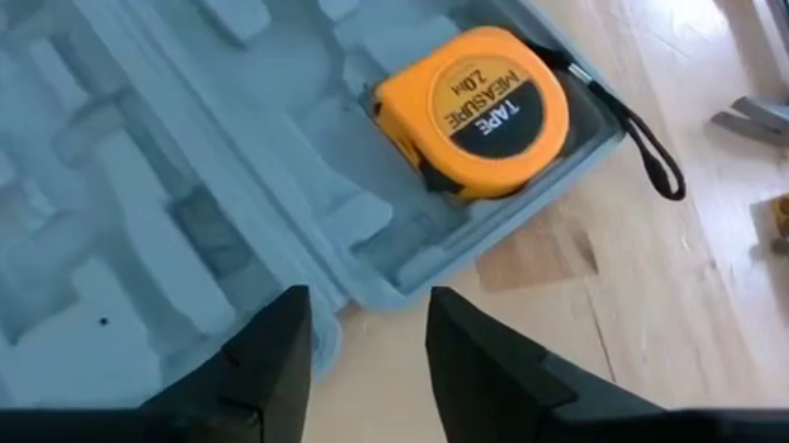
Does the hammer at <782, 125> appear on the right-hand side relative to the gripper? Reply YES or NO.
YES
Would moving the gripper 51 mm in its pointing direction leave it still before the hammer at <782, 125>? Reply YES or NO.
YES
